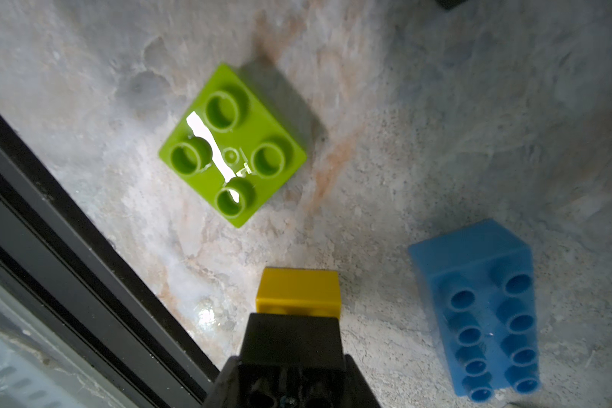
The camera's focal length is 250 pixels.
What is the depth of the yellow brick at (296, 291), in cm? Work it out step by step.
Physical size ≈ 3.2 cm
Endpoints: (258, 289), (340, 294)
Size in the image = √((340 − 258)² + (294 − 289)²) = 82 px
Distance from the camera = focal length × physical size / size in the image = 250 × 3.2 / 82 = 9.8 cm
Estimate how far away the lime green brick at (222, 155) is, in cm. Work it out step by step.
Physical size ≈ 3.0 cm
Endpoints: (192, 187), (267, 108)
Size in the image = √((267 − 192)² + (187 − 108)²) = 109 px
Distance from the camera = focal length × physical size / size in the image = 250 × 3.0 / 109 = 6.9 cm
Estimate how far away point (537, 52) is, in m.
0.072
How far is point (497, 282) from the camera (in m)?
0.081
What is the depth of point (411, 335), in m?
0.122
